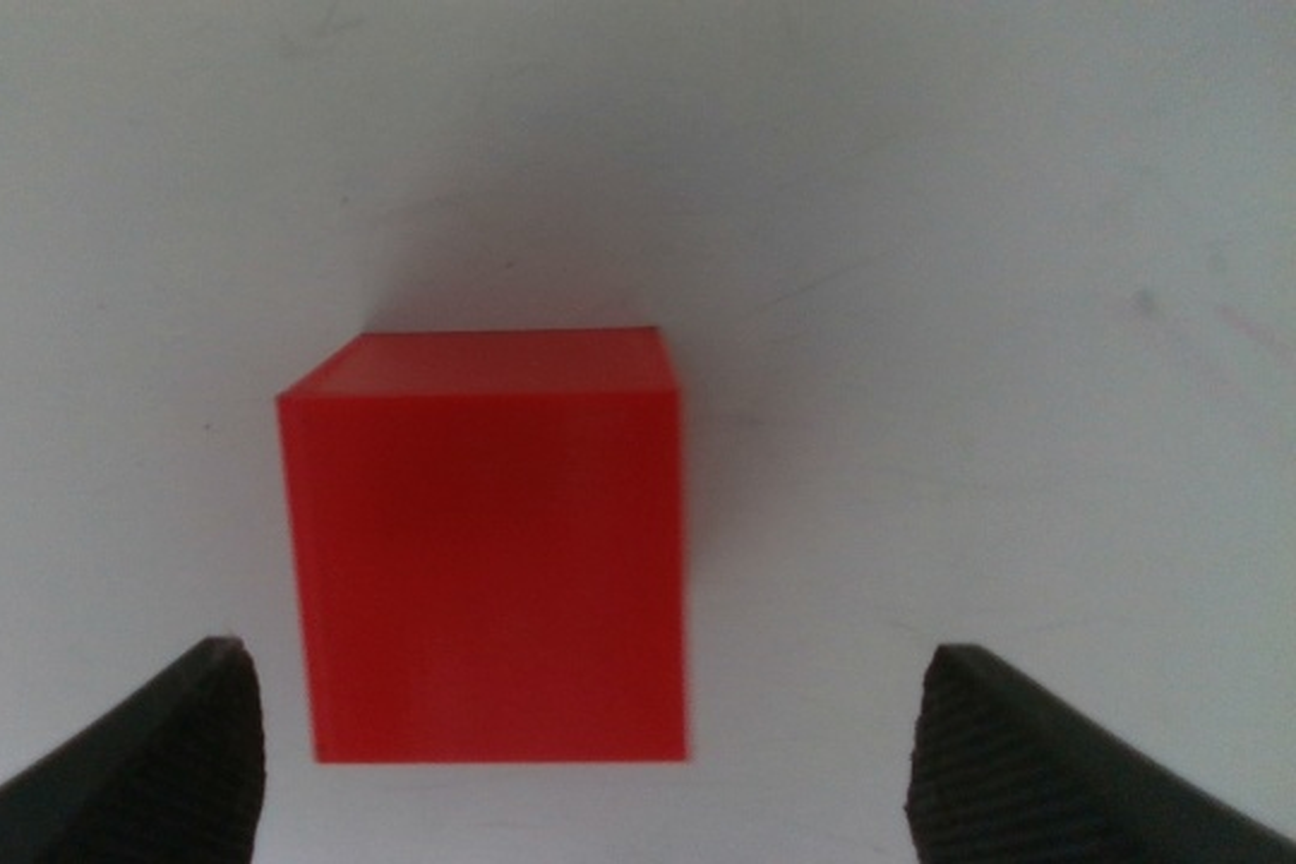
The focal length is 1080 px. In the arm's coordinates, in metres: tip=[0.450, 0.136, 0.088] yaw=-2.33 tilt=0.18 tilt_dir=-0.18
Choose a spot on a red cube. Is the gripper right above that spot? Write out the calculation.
Red cube: at (488, 546)
Going straight down, the gripper lands at: (598, 633)
Error right in the picture: about -0.014 m
Error up in the picture: about 0.012 m
Picture right, in the arm's axes = (cos(yaw), sin(yaw)) = (cos(-2.33), sin(-2.33)) = (-0.688, -0.725)
Picture up, in the arm's axes = (-sin(yaw), cos(yaw)) = (0.725, -0.688)
Move = error right * picture right + error up * picture up = -0.014 * (-0.688, -0.725) + 0.012 * (0.725, -0.688) = (0.018, 0.002) m
Target = tip + move = (0.450, 0.136) + (0.018, 0.002) = (0.468, 0.138) m
Length of the move = sqrt(0.018^2 + 0.002^2) = 0.018 m
Lined up (within 0.02 m)? 0.018 < 0.02, so yes
